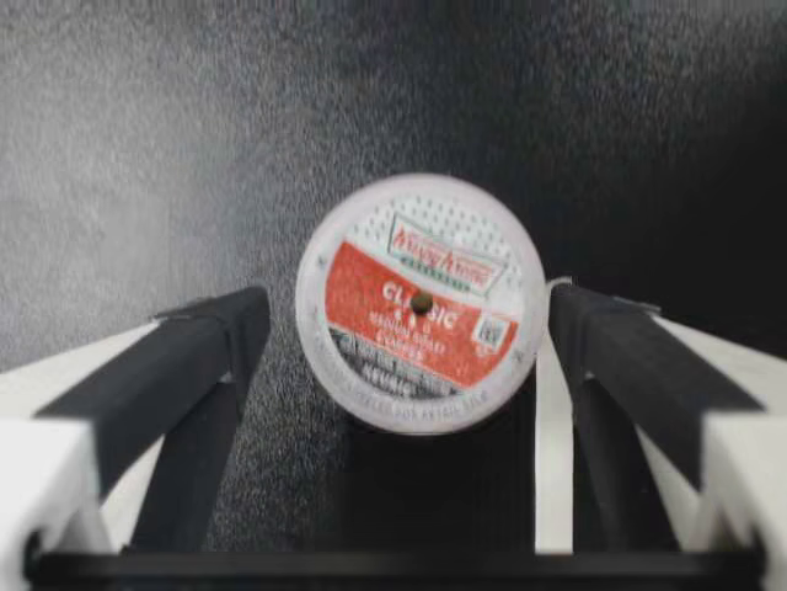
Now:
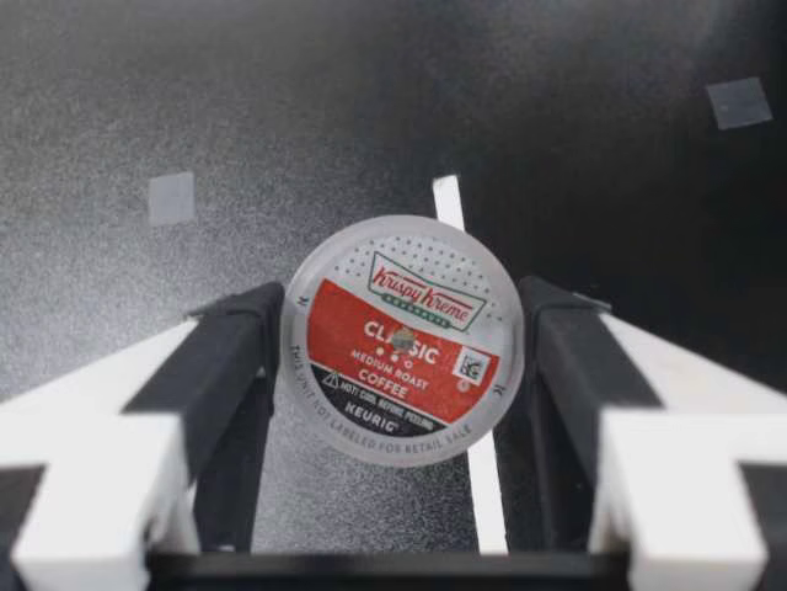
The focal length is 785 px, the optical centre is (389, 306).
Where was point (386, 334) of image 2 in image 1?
moved
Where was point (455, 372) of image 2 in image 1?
moved
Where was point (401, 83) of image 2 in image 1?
[509, 113]
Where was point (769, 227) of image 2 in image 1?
out of view
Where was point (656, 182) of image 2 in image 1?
out of view
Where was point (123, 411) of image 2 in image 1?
on the gripper
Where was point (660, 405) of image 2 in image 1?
on the gripper
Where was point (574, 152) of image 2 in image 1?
[756, 284]
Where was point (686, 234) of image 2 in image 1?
out of view
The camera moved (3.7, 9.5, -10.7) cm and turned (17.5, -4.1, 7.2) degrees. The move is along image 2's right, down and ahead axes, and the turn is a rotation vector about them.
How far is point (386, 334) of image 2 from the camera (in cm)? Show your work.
Match in image 1: it moved, so can't triangulate
Depth by eye: about 12.3 cm
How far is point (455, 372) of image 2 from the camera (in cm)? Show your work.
Match in image 1: it moved, so can't triangulate
Depth by eye: about 12.2 cm
